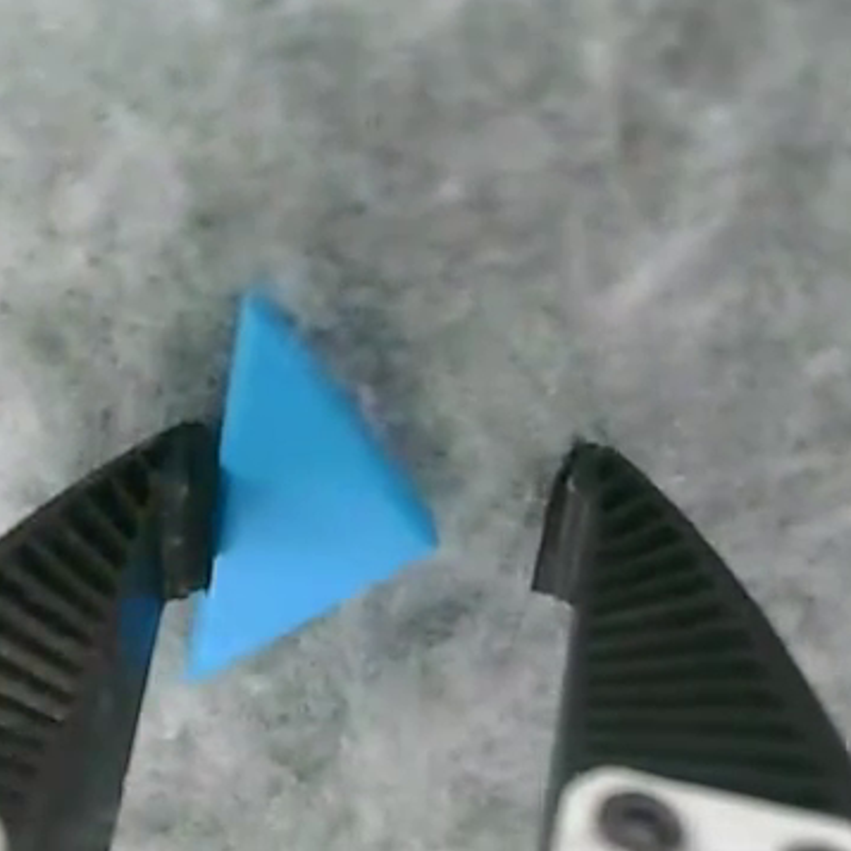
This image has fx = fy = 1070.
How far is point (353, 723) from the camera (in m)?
0.131
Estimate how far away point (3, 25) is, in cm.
10.2
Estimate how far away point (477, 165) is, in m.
0.105
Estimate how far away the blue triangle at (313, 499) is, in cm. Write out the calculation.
Actual size: about 2.3 cm
Edge pixels: (221, 486), (433, 518)
Size in the image = sqrt((433 - 221)^2 + (518 - 486)^2) = 214 px
Distance = focal length * actual size / size in the image = 1070 * 2.3 / 214 = 11.5 cm
